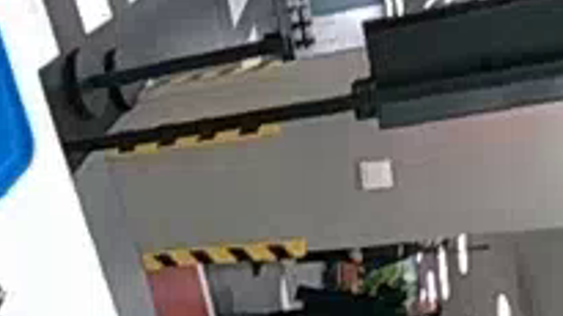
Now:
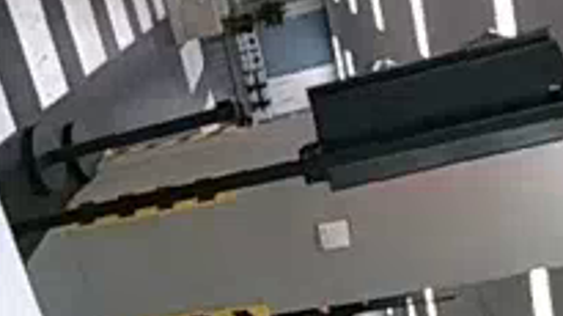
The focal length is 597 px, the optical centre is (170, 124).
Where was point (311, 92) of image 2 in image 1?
[367, 25]
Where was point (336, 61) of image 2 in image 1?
[385, 1]
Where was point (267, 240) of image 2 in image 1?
[308, 177]
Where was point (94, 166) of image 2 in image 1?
[135, 94]
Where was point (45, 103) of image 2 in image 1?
[88, 27]
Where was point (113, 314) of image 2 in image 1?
[150, 240]
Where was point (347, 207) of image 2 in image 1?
[392, 148]
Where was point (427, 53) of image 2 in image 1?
out of view
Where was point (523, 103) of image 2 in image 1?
out of view
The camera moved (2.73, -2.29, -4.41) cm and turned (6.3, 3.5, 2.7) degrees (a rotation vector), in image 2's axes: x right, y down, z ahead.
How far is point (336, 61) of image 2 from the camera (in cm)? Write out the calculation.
Same point in image 1: (385, 1)
Lens distortion: small
Without the rotation = (385, 1) rotated by (-6.3, -3.5, -2.7) degrees = (337, 61)
Parallax in x = 337 − 336 = 1 px, too small to triangulate
Depth ≈ 1068.2 cm
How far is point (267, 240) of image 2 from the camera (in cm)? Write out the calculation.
Same point in image 1: (308, 177)
Lens distortion: small
Without the rotation = (308, 177) rotated by (-6.3, -3.5, -2.7) degrees = (276, 237)
Parallax in x = 276 − 267 = 9 px, too small to triangulate
Depth ≈ 264.2 cm
